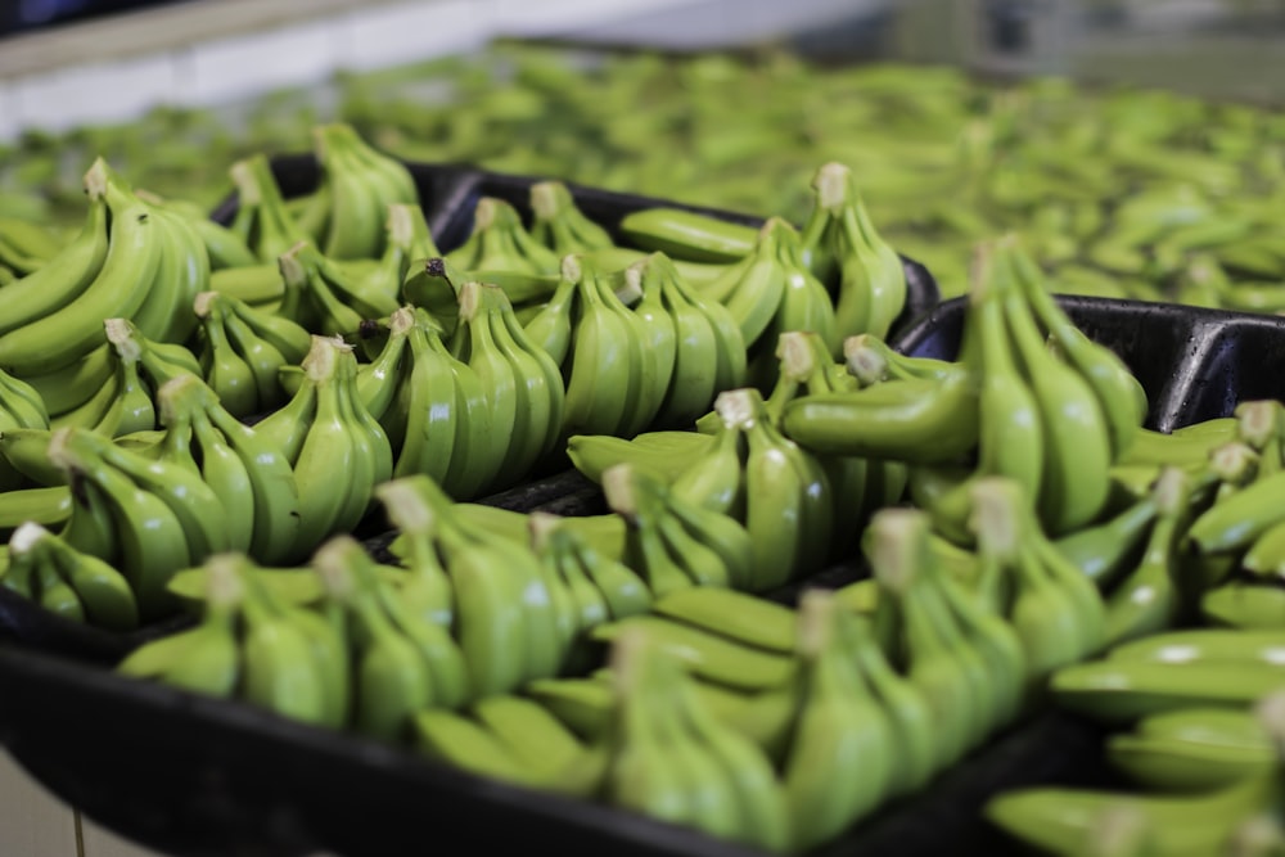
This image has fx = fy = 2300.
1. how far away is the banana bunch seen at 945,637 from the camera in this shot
approx. 1.49 m
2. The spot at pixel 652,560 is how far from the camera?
approx. 1.70 m
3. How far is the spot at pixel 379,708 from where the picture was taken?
approx. 1.51 m
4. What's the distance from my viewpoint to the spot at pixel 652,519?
approx. 1.71 m
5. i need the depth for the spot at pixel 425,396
approx. 1.97 m
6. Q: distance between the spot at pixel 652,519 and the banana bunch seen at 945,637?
approx. 0.30 m
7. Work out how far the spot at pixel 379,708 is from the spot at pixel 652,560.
approx. 0.28 m
